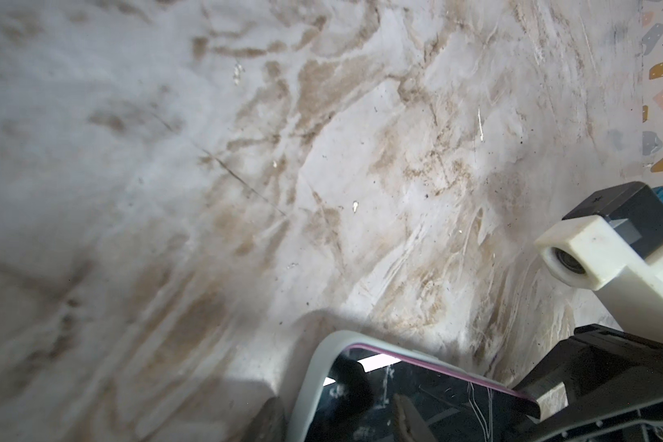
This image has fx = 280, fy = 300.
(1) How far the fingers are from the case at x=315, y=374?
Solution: 1.6 cm
